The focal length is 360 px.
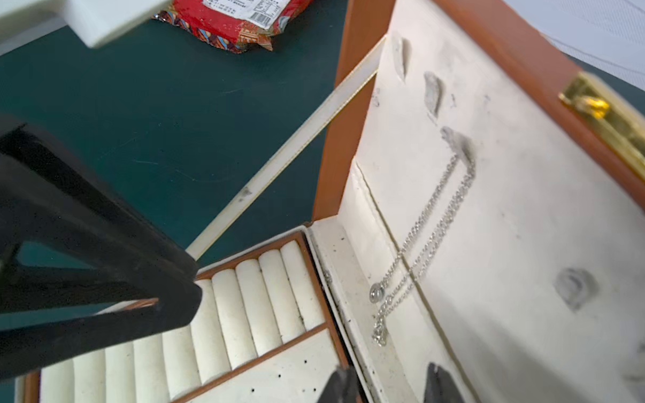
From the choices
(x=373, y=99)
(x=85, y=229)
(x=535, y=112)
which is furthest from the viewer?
(x=373, y=99)

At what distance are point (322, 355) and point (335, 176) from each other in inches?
3.87

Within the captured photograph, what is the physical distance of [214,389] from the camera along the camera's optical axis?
0.208 m

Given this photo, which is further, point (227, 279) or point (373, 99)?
point (227, 279)

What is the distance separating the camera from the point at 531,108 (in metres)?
0.089

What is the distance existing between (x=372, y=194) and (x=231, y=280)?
10.8 centimetres

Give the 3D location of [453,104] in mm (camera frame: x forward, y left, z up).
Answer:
(117, -45, 31)

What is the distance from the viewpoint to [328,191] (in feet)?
0.764

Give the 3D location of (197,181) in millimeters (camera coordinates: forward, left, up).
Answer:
(371, 117, 19)

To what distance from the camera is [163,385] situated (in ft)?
0.696

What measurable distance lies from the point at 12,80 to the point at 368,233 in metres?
0.484

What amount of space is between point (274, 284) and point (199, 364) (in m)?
0.056

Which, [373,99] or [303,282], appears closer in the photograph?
[373,99]

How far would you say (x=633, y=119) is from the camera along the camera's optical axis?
64mm

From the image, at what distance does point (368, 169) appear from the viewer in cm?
19.6

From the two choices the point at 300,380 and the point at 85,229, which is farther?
the point at 300,380

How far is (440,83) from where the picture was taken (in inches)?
4.77

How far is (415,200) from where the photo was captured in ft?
0.515

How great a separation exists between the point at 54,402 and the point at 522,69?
0.851 ft

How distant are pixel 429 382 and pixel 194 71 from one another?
45.5 cm

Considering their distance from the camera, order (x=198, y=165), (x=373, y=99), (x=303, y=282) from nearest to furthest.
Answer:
(x=373, y=99), (x=303, y=282), (x=198, y=165)

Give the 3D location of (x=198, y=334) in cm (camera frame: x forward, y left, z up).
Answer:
(22.5, 6.9, -7.2)

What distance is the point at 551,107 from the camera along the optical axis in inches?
3.05
